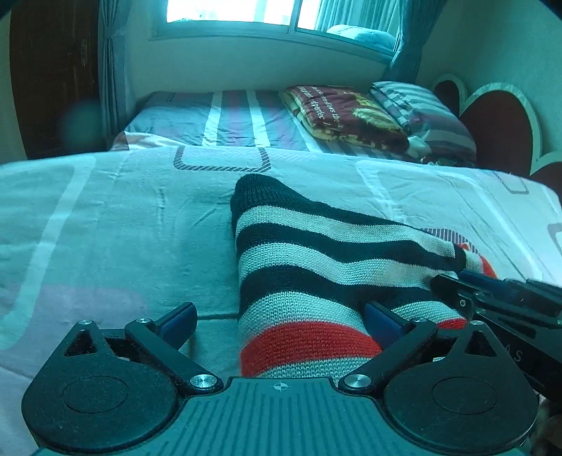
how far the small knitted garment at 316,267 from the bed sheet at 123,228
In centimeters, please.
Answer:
16.0 centimeters
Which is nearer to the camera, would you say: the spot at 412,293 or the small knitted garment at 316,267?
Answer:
The small knitted garment at 316,267
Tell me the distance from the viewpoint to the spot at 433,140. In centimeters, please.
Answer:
106.5 centimeters
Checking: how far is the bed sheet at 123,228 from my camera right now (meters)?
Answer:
0.189 meters
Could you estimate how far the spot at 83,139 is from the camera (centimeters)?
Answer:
131.2 centimeters
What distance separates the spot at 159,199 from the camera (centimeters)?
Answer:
21.8 centimeters
